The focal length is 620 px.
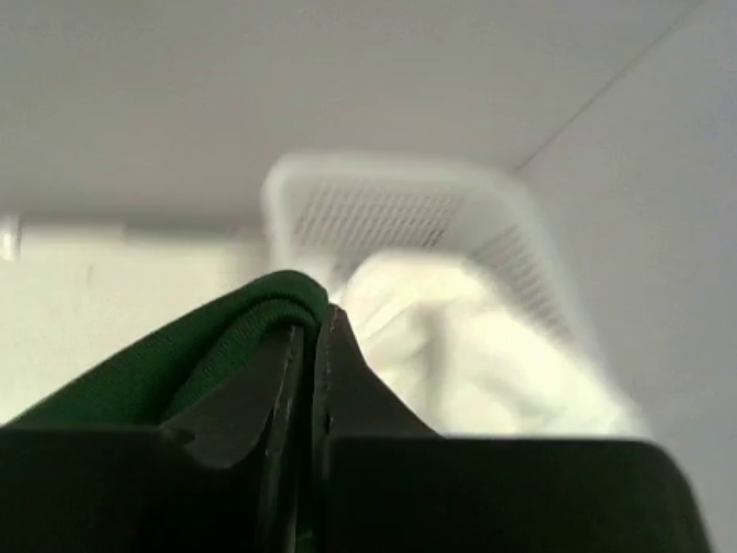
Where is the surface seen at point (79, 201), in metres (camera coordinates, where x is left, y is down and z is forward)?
(0.220, -0.057, 0.456)

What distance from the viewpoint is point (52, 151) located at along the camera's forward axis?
40.0 cm

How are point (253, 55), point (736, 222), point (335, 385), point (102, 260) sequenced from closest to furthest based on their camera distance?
point (335, 385) → point (253, 55) → point (736, 222) → point (102, 260)

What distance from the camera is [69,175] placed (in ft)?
1.396

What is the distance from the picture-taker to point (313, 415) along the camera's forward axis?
0.088m

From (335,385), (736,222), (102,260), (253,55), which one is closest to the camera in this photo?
(335,385)

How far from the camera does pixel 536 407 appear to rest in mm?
482

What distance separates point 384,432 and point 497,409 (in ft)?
1.392

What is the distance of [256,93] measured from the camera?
40.6cm

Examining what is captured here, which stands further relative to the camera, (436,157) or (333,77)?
(436,157)

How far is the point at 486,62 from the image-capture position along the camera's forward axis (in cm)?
44.1

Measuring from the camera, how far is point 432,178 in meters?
0.551

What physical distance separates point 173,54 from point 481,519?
0.376 m

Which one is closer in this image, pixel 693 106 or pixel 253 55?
pixel 253 55

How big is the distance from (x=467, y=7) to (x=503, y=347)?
26.0cm

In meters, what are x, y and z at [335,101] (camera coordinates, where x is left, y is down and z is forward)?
(0.024, -0.125, 0.435)

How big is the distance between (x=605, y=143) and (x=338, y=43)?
253mm

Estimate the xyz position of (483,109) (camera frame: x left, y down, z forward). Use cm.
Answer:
(-9.2, -13.4, 49.4)

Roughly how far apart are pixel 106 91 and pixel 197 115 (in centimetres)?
6.1

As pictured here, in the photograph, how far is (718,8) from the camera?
1.418 ft

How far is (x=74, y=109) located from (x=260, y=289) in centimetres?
30.1

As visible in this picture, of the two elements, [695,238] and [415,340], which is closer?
[695,238]

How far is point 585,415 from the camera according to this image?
0.481 m
